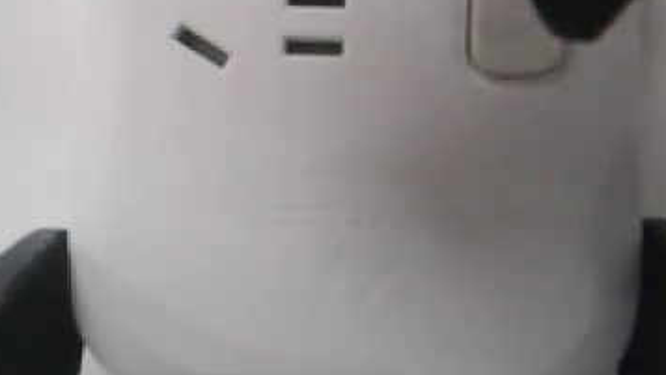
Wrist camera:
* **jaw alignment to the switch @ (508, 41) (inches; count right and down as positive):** (0.7, -1.5)
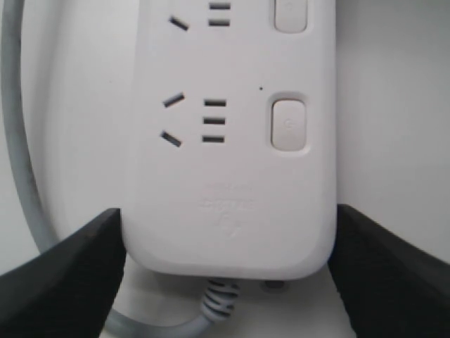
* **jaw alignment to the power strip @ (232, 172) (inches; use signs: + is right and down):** (0.0, -1.1)
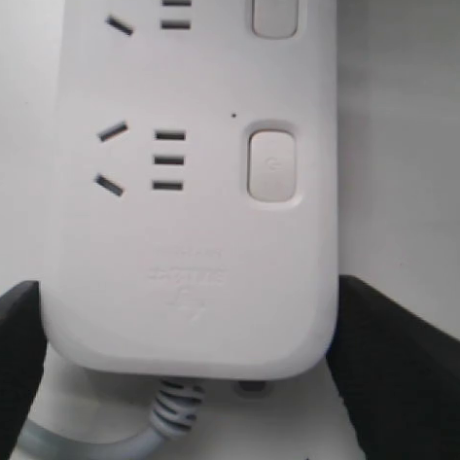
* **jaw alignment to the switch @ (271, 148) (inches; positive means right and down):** (0.8, -1.8)
